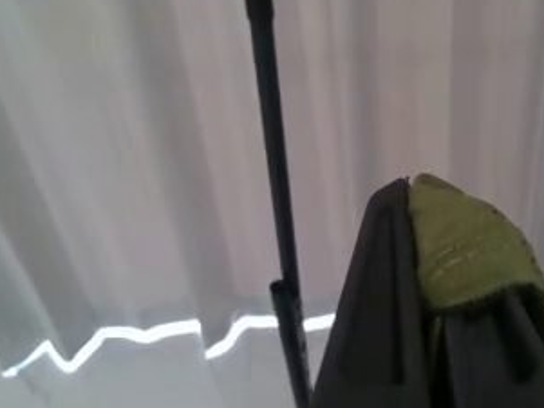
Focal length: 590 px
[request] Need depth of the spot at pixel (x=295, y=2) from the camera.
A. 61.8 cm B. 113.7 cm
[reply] B
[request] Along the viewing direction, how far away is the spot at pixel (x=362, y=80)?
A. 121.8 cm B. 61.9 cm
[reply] A
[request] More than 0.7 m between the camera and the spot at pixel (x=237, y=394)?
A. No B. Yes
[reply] B
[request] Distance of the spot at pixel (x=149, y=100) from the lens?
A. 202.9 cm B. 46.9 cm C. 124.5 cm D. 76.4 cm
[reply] C
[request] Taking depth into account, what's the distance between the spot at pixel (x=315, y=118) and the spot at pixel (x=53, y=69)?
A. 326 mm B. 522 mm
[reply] B
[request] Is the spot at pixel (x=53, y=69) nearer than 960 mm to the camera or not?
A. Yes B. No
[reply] B
